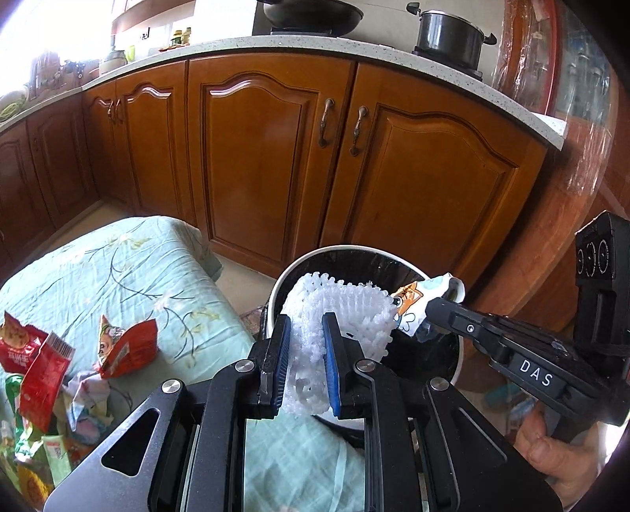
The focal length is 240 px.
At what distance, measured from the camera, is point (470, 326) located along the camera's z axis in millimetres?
118

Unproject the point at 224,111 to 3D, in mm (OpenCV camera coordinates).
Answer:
(-195, -367, 501)

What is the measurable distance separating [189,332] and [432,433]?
0.204m

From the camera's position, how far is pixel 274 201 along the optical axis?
62.0 cm

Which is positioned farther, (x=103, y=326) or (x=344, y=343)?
(x=103, y=326)

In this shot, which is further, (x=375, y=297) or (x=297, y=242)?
(x=297, y=242)

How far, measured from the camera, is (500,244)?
0.434 metres

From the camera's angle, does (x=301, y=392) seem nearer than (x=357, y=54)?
Yes

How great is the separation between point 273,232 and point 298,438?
586 millimetres

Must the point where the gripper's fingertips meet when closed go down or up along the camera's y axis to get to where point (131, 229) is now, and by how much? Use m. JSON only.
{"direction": "up", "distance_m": 0.077}

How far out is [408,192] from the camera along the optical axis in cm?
47.4

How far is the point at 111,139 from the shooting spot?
71.0cm

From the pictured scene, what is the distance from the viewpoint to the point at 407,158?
43.0 centimetres

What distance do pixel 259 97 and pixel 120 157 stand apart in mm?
753

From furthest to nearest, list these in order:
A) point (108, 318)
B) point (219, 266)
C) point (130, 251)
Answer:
point (219, 266)
point (130, 251)
point (108, 318)

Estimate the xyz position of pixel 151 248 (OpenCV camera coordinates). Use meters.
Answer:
(-0.188, -0.013, 0.260)

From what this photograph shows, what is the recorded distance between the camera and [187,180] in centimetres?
69.1

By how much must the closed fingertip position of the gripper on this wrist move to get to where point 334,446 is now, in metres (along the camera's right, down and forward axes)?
(0.024, 0.106, 0.012)

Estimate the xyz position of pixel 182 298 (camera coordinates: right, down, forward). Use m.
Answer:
(-0.120, 0.039, 0.218)

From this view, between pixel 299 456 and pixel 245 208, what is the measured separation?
24.98 inches

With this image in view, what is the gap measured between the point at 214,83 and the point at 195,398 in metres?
0.649

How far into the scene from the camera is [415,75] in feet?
1.036

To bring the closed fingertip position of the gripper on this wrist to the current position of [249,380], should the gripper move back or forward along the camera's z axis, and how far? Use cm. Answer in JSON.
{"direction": "back", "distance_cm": 5.7}

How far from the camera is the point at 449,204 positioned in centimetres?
44.8

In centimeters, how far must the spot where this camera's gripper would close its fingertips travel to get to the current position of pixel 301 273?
12.0

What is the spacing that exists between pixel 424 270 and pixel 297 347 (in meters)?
0.560

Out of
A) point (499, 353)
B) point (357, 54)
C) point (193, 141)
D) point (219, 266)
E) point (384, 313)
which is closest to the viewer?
point (499, 353)
